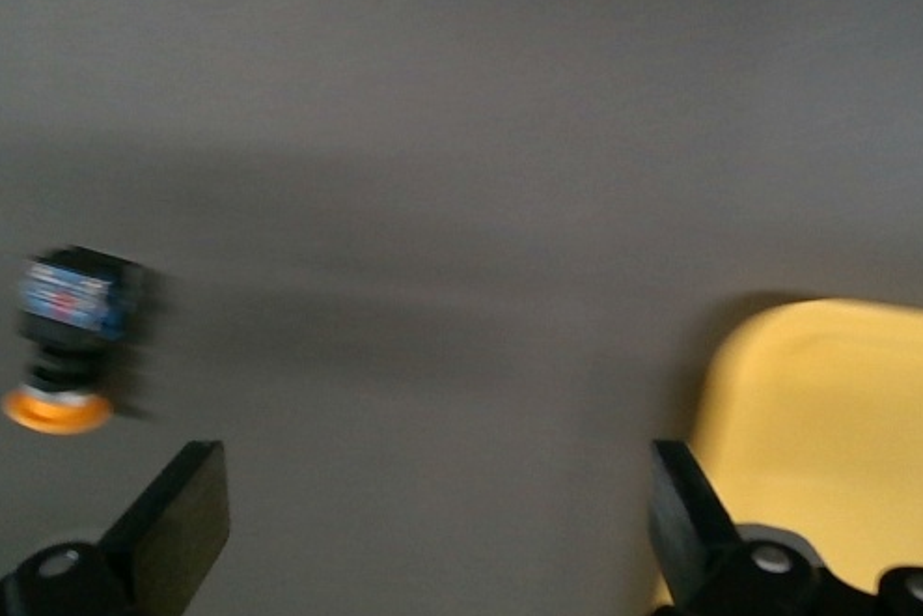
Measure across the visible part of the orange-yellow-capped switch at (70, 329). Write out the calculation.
Physical span ≈ 8.4 cm
Edge pixels: (46, 431), (90, 250)
Span in pixels = √((90 - 46)² + (431 - 250)²) = 186 px
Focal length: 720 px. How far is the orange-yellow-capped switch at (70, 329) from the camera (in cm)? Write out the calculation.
Distance = focal length × physical span / span in pixels = 720 × 8.4 / 186 = 32.5 cm
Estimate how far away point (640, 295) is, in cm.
31.6
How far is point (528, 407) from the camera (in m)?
0.332
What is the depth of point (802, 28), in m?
0.287
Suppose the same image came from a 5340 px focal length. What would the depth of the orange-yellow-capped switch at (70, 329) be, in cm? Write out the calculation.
Distance = focal length × physical span / span in pixels = 5340 × 8.4 / 186 = 241.2 cm
